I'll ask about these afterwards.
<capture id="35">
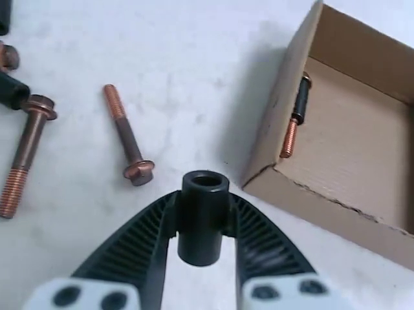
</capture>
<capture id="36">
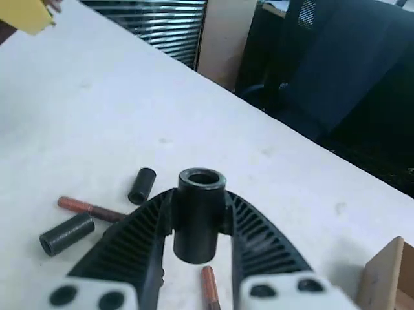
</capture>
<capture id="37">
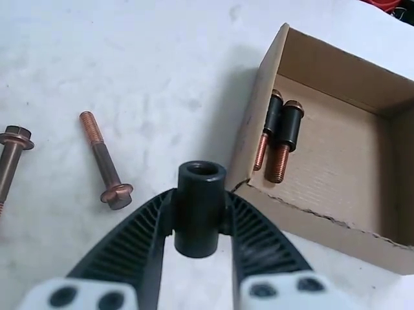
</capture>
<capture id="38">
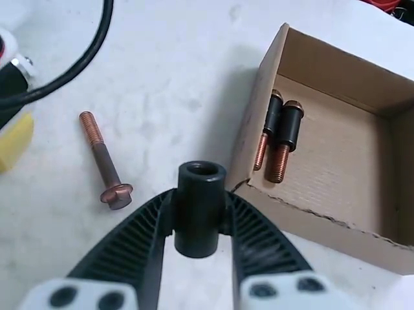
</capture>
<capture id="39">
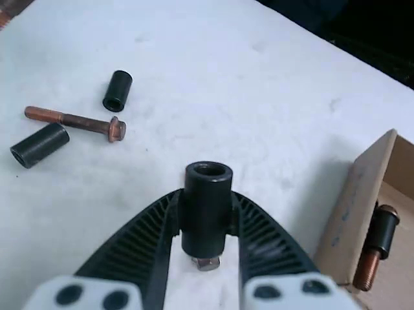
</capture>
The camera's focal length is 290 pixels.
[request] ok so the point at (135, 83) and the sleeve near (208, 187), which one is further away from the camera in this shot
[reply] The point at (135, 83)
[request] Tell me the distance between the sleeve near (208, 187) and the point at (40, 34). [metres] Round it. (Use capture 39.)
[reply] Approx. 0.28 m
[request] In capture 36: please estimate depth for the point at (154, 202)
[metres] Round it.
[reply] Approx. 0.12 m
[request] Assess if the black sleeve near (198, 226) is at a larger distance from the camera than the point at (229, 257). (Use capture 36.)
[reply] No
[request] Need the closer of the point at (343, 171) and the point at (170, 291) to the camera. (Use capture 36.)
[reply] The point at (170, 291)
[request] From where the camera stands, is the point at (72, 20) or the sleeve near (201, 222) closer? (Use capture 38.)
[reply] The sleeve near (201, 222)
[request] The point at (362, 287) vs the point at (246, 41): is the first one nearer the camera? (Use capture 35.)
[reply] Yes
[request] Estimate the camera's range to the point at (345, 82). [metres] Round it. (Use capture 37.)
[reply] Approx. 0.27 m
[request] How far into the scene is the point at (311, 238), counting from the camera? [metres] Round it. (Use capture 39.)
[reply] Approx. 0.24 m
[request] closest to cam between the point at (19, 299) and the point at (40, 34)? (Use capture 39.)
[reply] The point at (19, 299)
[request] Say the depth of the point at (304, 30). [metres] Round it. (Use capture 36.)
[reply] Approx. 0.55 m
